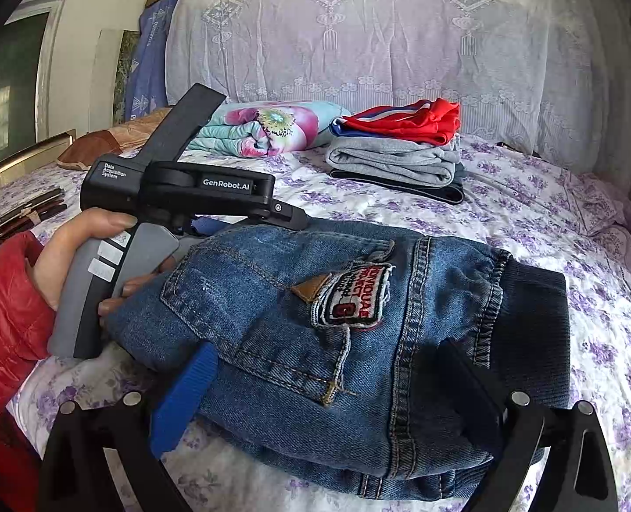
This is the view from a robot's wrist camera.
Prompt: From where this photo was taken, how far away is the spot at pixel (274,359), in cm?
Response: 10.3 centimeters.

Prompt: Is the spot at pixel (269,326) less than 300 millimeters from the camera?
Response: Yes.

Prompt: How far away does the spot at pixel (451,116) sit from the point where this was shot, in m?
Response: 0.404 meters.

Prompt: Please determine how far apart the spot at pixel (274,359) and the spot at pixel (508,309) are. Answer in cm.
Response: 11.1 centimeters.

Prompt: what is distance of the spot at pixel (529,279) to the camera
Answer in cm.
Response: 11.4 centimeters.

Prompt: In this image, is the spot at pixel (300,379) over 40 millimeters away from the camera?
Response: Yes.

